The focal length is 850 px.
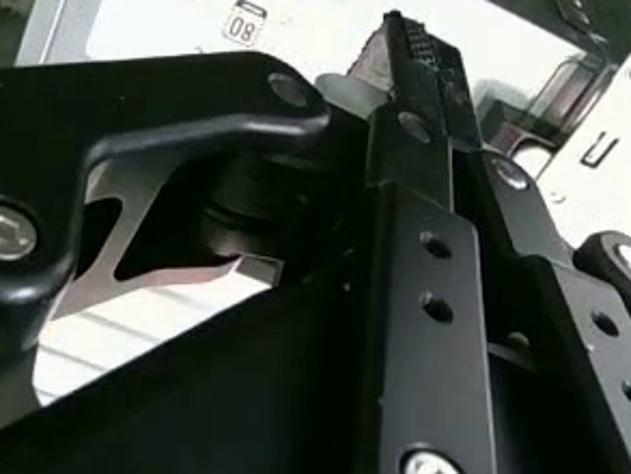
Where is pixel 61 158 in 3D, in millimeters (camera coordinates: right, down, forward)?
(-25, -8, 85)

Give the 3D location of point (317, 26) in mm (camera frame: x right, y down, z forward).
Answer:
(1, -54, 215)

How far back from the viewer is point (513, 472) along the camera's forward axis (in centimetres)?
8.0

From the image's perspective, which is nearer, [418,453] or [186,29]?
[418,453]

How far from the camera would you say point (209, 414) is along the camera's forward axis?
73 millimetres

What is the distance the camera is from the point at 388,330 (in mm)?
78

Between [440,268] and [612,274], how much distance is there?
0.033 meters

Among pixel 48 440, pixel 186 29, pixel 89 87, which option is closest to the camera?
pixel 48 440

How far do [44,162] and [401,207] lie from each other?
0.039 m

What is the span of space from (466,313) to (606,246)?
37mm

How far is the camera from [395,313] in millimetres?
81

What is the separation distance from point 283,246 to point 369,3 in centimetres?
11.4

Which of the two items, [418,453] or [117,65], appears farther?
[117,65]

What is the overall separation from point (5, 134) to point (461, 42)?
0.153 m

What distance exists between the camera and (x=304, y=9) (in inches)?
8.36

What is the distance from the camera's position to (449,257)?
0.093 meters

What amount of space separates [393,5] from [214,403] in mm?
156

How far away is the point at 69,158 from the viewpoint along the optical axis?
3.36 inches

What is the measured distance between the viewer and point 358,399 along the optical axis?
0.237ft

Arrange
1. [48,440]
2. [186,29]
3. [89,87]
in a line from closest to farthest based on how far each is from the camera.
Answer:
1. [48,440]
2. [89,87]
3. [186,29]

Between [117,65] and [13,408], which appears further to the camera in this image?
[117,65]

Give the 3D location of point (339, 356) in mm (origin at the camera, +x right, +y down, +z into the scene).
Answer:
(2, 11, 83)

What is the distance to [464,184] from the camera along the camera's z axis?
12.0 centimetres
